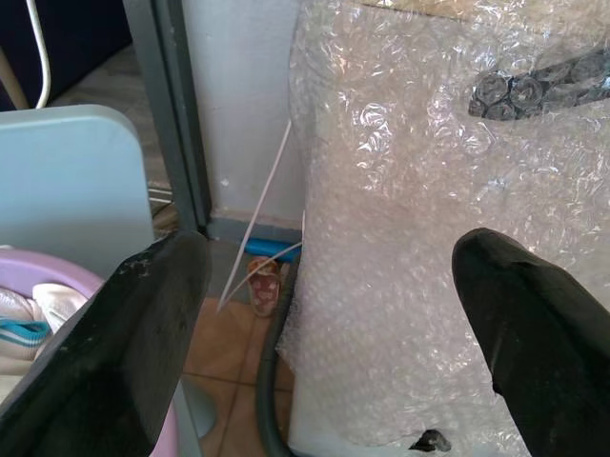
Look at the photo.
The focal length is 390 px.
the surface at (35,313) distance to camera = 25.8 cm.
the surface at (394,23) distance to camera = 14.0 cm.
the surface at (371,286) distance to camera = 22.1 cm.
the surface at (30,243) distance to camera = 33.3 cm.
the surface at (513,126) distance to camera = 14.4 cm.
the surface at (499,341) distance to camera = 7.9 cm.
